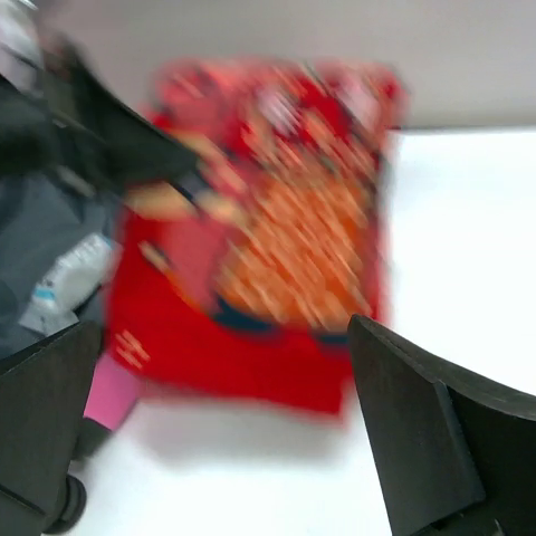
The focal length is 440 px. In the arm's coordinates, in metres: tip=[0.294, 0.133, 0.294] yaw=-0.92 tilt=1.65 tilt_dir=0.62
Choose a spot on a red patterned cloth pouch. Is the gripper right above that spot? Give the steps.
Red patterned cloth pouch: at (251, 261)
Where the gripper would land: (362, 532)
Gap right in the picture ≈ -0.013 m
Gap up in the picture ≈ 0.108 m
Picture right, in the arm's axes = (cos(yaw), sin(yaw)) = (cos(-0.92), sin(-0.92)) = (0.606, -0.796)
Picture up, in the arm's axes = (-sin(yaw), cos(yaw)) = (0.796, 0.606)
Move = gap right × picture right + gap up × picture up = -0.013 × (0.606, -0.796) + 0.108 × (0.796, 0.606) = (0.078, 0.076) m
Goal = tip + move = (0.294, 0.133) + (0.078, 0.076) = (0.372, 0.209) m
Distance to move = √(0.078² + 0.076²) = 0.109 m
Lined up (within 0.02 m)? 0.109 ≥ 0.02, so no
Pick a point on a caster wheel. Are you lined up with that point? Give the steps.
Caster wheel: at (73, 494)
Where the gripper would land: (362, 532)
Gap right in the picture ≈ -0.255 m
Gap up in the picture ≈ 0.050 m
Picture right, in the arm's axes = (cos(yaw), sin(yaw)) = (cos(-0.92), sin(-0.92)) = (0.606, -0.796)
Picture up, in the arm's axes = (-sin(yaw), cos(yaw)) = (0.796, 0.606)
Move = gap right × picture right + gap up × picture up = -0.255 × (0.606, -0.796) + 0.050 × (0.796, 0.606) = (-0.115, 0.233) m
Goal = tip + move = (0.294, 0.133) + (-0.115, 0.233) = (0.179, 0.366) m
Distance to move = √((-0.115)² + 0.233²) = 0.260 m
Lined up (within 0.02 m)? 0.260 ≥ 0.02, so no
